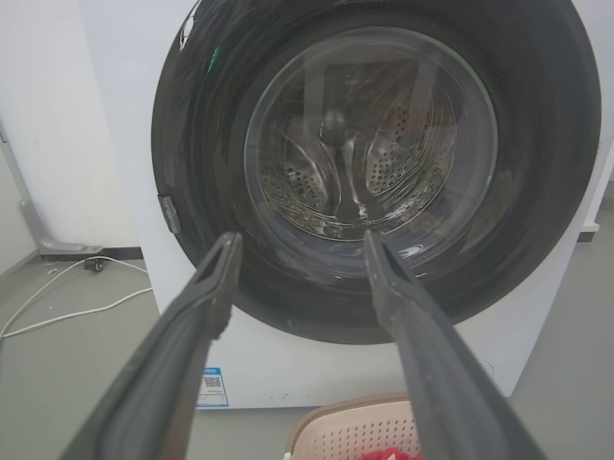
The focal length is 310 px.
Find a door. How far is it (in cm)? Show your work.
Pixel: (542, 160)
Edges: (153, 172), (591, 172)
Apparent size = 591 − 153 = 438 px
Real size ≈ 49.7 cm
Depth = focal length × real size / apparent size = 310 × 49.7 / 438 = 35.2 cm
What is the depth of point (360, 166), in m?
0.440
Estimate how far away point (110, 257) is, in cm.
111.9
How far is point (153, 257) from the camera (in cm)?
43.4
